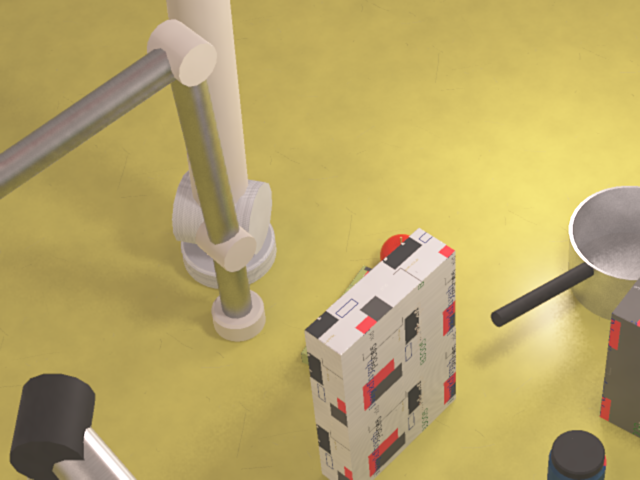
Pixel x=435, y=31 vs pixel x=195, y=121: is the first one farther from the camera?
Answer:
Yes
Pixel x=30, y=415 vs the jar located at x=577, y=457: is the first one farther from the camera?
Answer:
No
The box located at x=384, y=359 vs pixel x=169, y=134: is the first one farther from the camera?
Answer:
No
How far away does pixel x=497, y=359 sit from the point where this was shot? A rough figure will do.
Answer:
Depth: 7 feet.
